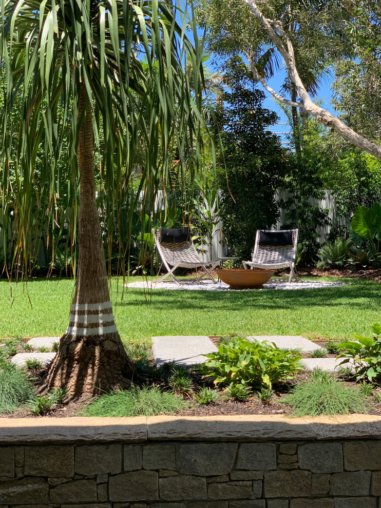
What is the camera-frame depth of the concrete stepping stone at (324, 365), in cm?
323.8
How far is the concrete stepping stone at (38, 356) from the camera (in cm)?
341.6
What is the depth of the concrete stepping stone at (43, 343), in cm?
403.1
